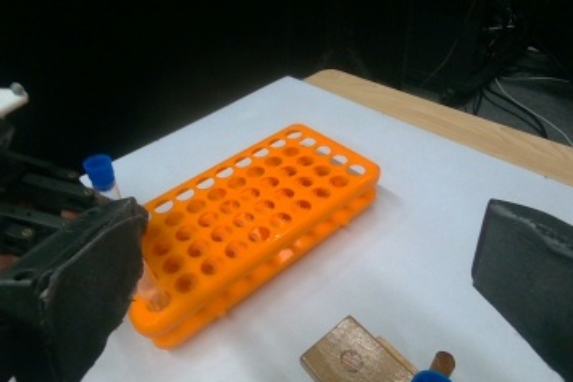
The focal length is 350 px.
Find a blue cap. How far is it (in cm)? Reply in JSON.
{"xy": [99, 168], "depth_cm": 21.1}
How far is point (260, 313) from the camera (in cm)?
28.4
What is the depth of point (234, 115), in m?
0.53
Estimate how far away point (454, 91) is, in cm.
149.7
